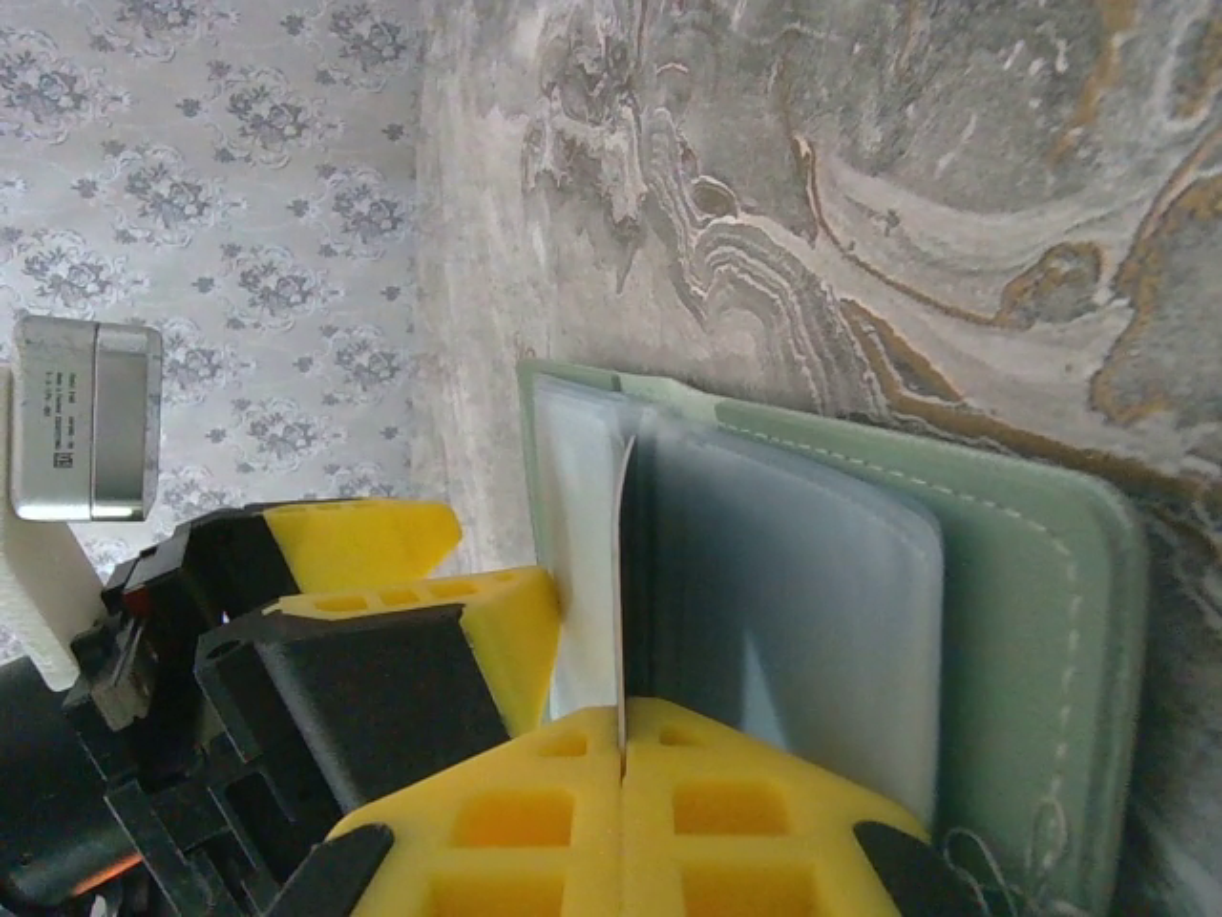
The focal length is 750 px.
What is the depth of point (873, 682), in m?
0.079
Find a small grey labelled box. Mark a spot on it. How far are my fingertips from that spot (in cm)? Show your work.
Where the fingertips would meet: pixel (622, 741), depth ≈ 9.3 cm
Small grey labelled box: pixel (86, 377), depth ≈ 15.1 cm
Ahead = object depth - fingertip depth = 15.1 - 9.3 = 5.8 cm
Right of the fingertips ≈ -10.9 cm
Down from the fingertips ≈ -5.2 cm
Total distance = sqrt(ahead^2 + right^2 + down^2) = sqrt(5.8^2 + (-10.9)^2 + (-5.2)^2) = 13.4 cm
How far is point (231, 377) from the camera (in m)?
0.561
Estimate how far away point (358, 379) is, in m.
0.596
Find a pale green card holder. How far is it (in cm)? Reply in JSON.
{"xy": [1041, 543], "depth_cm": 6.1}
